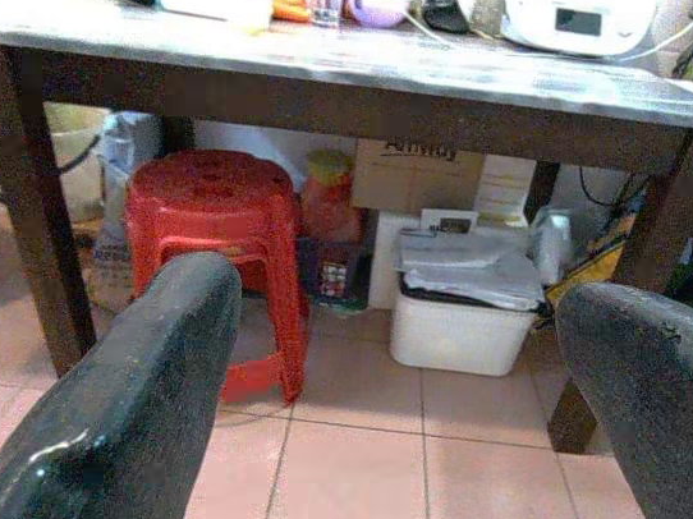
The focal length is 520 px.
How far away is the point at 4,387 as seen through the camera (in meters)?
1.091

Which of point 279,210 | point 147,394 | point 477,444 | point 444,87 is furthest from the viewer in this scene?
point 477,444

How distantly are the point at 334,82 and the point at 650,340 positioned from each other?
0.640 metres

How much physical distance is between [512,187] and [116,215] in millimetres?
927

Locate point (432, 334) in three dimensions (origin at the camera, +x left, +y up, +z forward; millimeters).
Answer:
(-192, -166, 1145)

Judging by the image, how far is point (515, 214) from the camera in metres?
1.289

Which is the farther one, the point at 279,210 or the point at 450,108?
the point at 279,210

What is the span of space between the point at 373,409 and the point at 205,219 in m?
0.545

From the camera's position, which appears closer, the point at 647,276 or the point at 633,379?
the point at 633,379

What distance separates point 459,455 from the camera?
40.25 inches

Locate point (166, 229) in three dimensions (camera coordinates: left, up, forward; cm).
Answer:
(29.1, 4.9, 86.0)

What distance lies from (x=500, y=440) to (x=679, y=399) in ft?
3.583

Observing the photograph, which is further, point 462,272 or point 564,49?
point 462,272

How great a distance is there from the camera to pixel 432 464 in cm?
100.2

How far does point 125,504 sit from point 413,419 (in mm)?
1090

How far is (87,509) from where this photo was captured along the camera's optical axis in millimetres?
56

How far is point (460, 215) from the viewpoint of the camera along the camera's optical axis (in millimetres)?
1185

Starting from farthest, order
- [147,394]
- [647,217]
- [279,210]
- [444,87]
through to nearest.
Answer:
[279,210] → [647,217] → [444,87] → [147,394]

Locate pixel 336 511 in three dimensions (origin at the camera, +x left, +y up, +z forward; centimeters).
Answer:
(1.6, -44.4, 91.4)

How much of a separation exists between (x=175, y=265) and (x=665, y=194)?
0.825m

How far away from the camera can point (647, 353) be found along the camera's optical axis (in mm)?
75

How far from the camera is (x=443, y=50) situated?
35.34 inches

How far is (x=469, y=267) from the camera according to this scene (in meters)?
1.124
